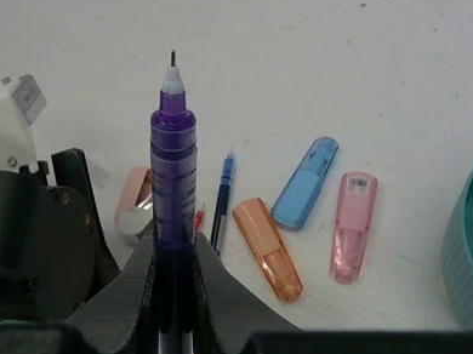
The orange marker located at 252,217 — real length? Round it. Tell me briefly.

The longest side of the orange marker located at 252,217 is approximately 8 cm.

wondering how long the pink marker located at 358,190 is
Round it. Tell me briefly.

The span of the pink marker located at 358,190 along its longest direction is 9 cm.

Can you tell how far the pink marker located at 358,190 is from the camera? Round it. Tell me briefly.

The distance from the camera to the pink marker located at 358,190 is 36 cm.

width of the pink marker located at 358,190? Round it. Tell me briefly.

The width across the pink marker located at 358,190 works out to 2 cm.

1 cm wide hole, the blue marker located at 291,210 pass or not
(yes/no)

no

